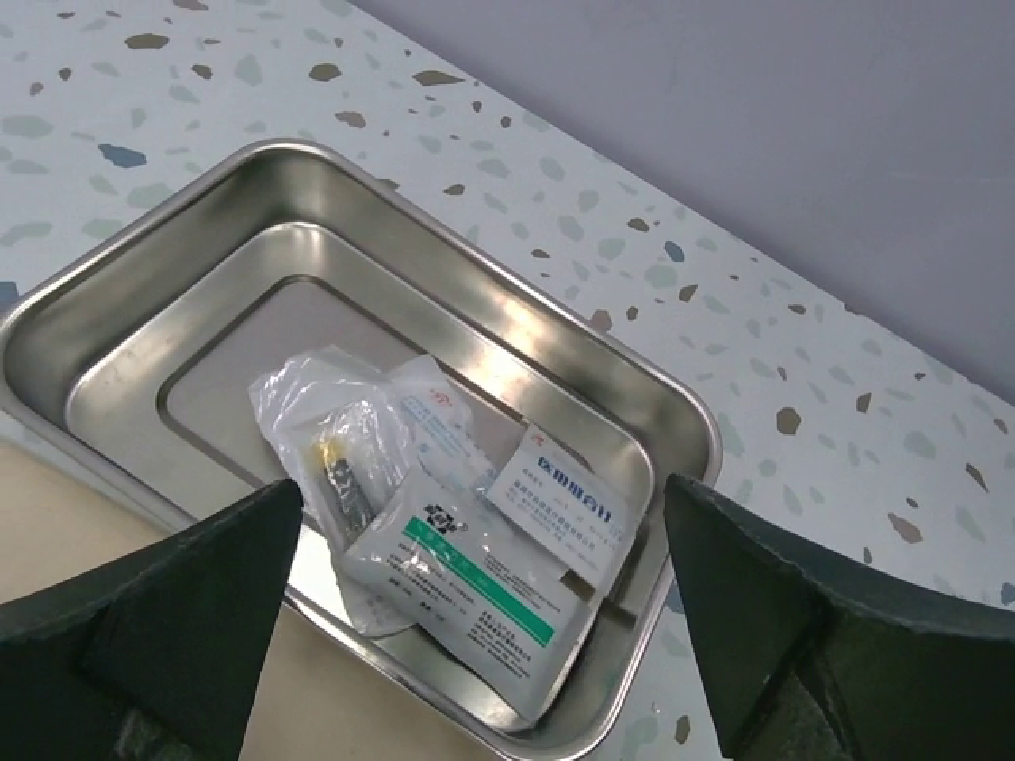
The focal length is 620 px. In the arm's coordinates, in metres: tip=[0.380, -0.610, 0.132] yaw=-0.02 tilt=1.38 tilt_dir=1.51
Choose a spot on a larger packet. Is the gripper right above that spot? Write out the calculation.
Larger packet: pixel (478, 558)
Spot straight below the gripper: (432, 576)
Offset right in the picture ≈ 0.018 m
Offset up in the picture ≈ 0.008 m
Picture right, in the arm's axes = (cos(yaw), sin(yaw)) = (cos(-0.02), sin(-0.02)) = (1.000, -0.020)
Picture up, in the arm's axes = (-sin(yaw), cos(yaw)) = (0.020, 1.000)
Move = offset right × picture right + offset up × picture up = 0.018 × (1.000, -0.020) + 0.008 × (0.020, 1.000) = (0.018, 0.008) m
Goal = tip + move = (0.380, -0.610) + (0.018, 0.008) = (0.398, -0.602) m
Distance to move = √(0.018² + 0.008²) = 0.01970 m
Lined up (within 0.02 m)? 0.01970 < 0.02, so yes
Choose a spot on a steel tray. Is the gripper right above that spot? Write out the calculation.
Steel tray: pixel (192, 208)
Spot straight below the gripper: (432, 576)
Offset right in the picture ≈ -0.109 m
Offset up in the picture ≈ 0.130 m
Picture right, in the arm's axes = (cos(yaw), sin(yaw)) = (cos(-0.02), sin(-0.02)) = (1.000, -0.020)
Picture up, in the arm's axes = (-sin(yaw), cos(yaw)) = (0.020, 1.000)
Move = offset right × picture right + offset up × picture up = -0.109 × (1.000, -0.020) + 0.130 × (0.020, 1.000) = (-0.106, 0.132) m
Goal = tip + move = (0.380, -0.610) + (-0.106, 0.132) = (0.274, -0.478) m
Distance to move = √((-0.106)² + 0.132²) = 0.169 m
Lined up (within 0.02 m)? 0.169 ≥ 0.02, so no
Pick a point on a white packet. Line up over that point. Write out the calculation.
White packet: pixel (559, 497)
Spot straight below the gripper: (432, 576)
Offset right in the picture ≈ 0.052 m
Offset up in the picture ≈ 0.038 m
Picture right, in the arm's axes = (cos(yaw), sin(yaw)) = (cos(-0.02), sin(-0.02)) = (1.000, -0.020)
Picture up, in the arm's axes = (-sin(yaw), cos(yaw)) = (0.020, 1.000)
Move = offset right × picture right + offset up × picture up = 0.052 × (1.000, -0.020) + 0.038 × (0.020, 1.000) = (0.053, 0.037) m
Goal = tip + move = (0.380, -0.610) + (0.053, 0.037) = (0.433, -0.573) m
Distance to move = √(0.053² + 0.037²) = 0.065 m
Lined up before the move (within 0.02 m)? 0.065 ≥ 0.02, so no
